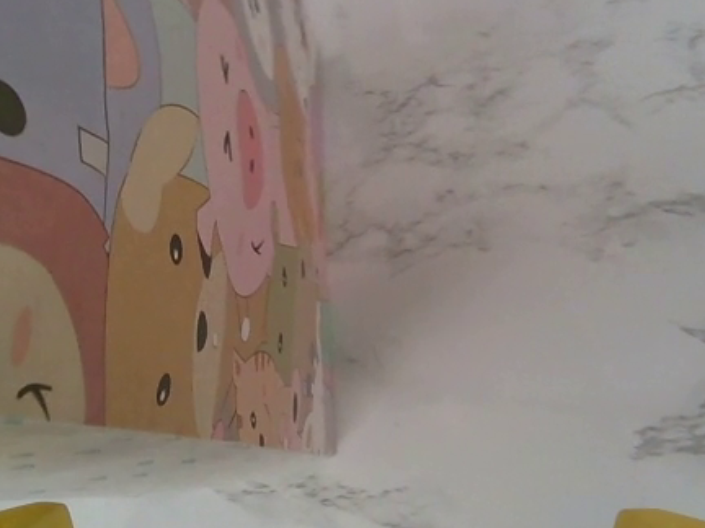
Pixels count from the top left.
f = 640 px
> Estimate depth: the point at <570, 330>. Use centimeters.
I'd estimate 27.4 cm.
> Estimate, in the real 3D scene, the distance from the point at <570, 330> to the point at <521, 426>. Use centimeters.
Straight line: 4.6 cm.
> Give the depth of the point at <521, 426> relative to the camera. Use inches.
The depth is 10.4 in.
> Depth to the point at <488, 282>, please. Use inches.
It's about 11.3 in away.
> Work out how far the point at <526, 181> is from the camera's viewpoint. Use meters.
The point at <526, 181> sits about 0.298 m away.
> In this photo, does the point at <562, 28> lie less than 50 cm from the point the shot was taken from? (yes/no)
Yes
